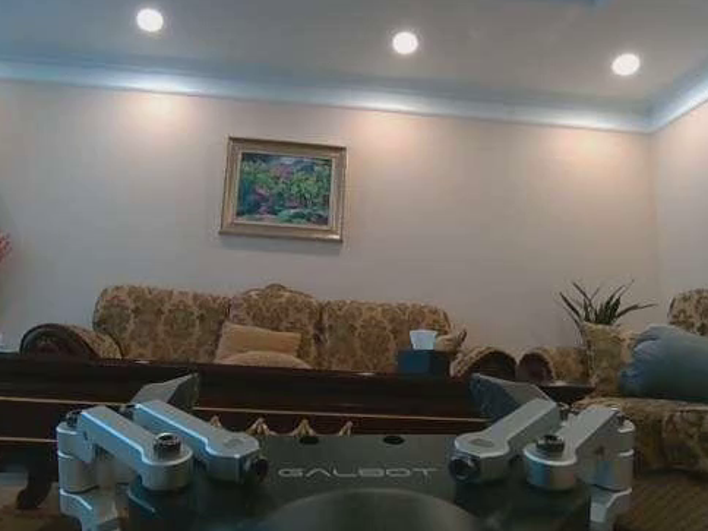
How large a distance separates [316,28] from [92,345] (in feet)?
7.413

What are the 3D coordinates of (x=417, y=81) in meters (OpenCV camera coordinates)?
(0.445, -1.308, 4.081)

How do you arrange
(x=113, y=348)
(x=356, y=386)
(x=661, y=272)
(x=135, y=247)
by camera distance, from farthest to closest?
(x=661, y=272), (x=135, y=247), (x=113, y=348), (x=356, y=386)

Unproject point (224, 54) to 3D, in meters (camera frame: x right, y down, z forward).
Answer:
(-0.870, -1.417, 3.765)

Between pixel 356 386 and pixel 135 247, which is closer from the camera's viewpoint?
pixel 356 386

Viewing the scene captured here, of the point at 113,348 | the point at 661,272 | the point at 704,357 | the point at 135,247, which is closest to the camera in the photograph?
the point at 704,357

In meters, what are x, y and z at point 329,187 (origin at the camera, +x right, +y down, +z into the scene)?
(-0.167, -0.522, 3.848)

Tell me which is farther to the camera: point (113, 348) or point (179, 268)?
point (179, 268)

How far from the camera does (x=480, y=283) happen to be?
3883mm

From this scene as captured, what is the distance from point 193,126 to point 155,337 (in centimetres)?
148.1

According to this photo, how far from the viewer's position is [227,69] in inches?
152.97

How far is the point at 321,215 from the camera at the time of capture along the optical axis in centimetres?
379.9

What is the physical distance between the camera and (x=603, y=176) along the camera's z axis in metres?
4.199

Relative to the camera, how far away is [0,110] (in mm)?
3571

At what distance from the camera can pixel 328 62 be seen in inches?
151.50

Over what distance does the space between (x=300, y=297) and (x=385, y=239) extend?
2.473ft

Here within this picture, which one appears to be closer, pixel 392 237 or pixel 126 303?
pixel 126 303

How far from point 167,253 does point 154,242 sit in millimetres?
115

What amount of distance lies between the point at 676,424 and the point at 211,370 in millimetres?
1341

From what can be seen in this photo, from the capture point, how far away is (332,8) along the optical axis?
328.5cm

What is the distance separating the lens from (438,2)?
3.232 meters

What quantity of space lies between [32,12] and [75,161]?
924 millimetres

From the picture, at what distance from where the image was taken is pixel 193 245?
142.58 inches
